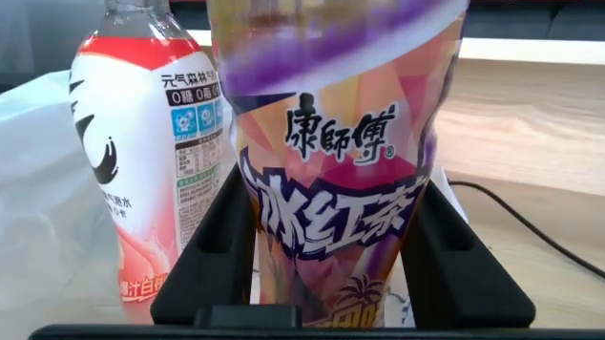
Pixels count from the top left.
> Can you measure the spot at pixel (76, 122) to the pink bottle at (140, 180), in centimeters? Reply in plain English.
distance from the spot at pixel (76, 122) to the pink bottle at (140, 180) is roughly 3.7 cm
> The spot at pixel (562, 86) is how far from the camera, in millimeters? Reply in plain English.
In this image, the depth of the spot at pixel (562, 86) is roughly 371 mm.
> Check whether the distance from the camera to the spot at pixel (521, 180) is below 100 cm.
yes
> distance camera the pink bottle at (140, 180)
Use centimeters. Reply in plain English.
The pink bottle at (140, 180) is at a depth of 14.1 cm.
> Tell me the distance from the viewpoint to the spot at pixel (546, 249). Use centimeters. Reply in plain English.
The estimated depth of the spot at pixel (546, 249) from the camera is 29.7 cm.
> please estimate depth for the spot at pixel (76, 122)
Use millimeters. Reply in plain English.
From the viewpoint of this photo, the spot at pixel (76, 122) is 137 mm away.
